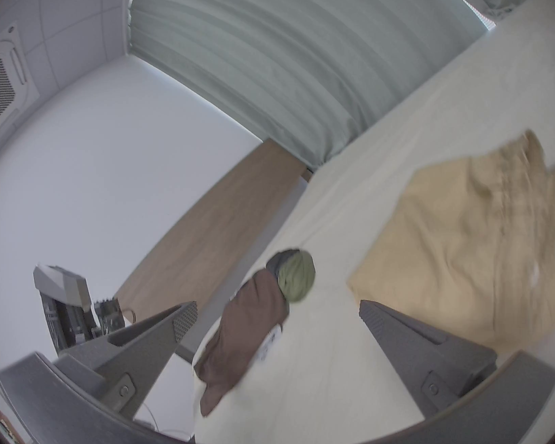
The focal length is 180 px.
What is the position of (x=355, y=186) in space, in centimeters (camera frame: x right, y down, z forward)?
(25.1, -11.2, 52.8)

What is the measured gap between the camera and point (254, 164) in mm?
1192

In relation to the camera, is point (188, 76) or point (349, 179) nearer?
point (349, 179)

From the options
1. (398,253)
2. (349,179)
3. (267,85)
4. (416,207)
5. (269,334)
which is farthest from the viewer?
(267,85)

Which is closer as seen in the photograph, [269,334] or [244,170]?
[269,334]

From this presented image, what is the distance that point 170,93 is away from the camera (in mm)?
1173

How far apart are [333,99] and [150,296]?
1.45m

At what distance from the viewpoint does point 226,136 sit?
4.096ft

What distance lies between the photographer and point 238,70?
0.97m

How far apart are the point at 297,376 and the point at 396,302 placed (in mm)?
201

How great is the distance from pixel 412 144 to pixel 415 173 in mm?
190

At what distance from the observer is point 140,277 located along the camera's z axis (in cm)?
73.0

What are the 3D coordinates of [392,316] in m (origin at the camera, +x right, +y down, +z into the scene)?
(0.052, 0.043, 0.066)

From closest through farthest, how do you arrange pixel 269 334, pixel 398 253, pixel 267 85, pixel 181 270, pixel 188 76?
pixel 398 253, pixel 269 334, pixel 181 270, pixel 267 85, pixel 188 76

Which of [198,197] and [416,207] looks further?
[198,197]

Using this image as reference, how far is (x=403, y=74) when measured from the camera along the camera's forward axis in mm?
578

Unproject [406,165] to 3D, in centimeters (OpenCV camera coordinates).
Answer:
(30.4, -13.1, 34.3)

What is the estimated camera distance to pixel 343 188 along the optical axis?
0.61 meters

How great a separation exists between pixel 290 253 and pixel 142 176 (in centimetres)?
104.5

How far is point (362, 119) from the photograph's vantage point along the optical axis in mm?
891

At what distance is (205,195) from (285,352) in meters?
0.93

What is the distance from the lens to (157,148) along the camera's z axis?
100.6 centimetres

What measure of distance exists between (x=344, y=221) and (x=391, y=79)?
849 mm
